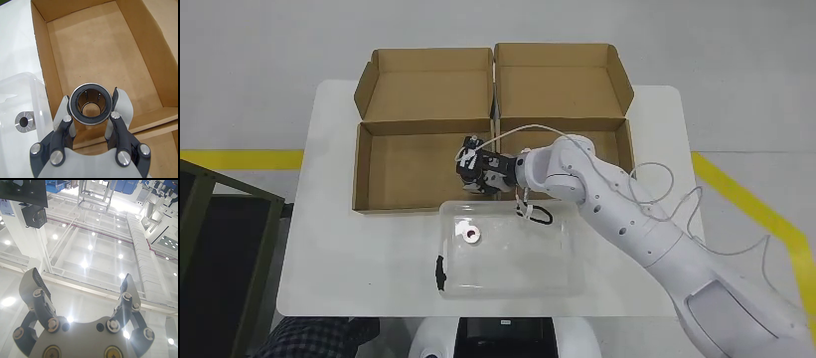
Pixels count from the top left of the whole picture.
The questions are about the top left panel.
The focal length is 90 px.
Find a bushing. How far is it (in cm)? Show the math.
Position in the image: (24, 122)
Endpoints: (23, 111), (26, 132)
Apparent span = sqrt((26 - 23)^2 + (132 - 111)^2) = 21 px
True span ≈ 3.7 cm
Depth = focal length * true span / apparent span = 90 * 3.7 / 21 = 15.9 cm
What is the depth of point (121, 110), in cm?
9.9
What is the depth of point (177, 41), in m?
0.14
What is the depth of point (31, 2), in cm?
17.6
